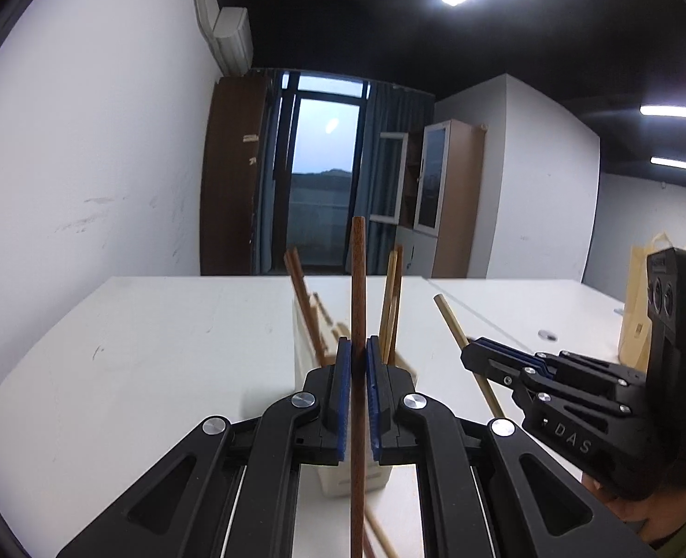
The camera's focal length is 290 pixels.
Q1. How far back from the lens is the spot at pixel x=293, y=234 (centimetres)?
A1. roughly 340.2cm

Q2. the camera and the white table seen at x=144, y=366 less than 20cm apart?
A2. nope

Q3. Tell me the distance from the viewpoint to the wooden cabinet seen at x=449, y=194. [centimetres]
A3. roughly 226.1cm

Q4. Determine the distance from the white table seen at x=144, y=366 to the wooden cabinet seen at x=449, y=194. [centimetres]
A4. roughly 242.0cm

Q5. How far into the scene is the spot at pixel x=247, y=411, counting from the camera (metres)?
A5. roughly 0.361m

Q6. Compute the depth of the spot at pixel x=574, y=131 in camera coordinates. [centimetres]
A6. roughly 196.5cm

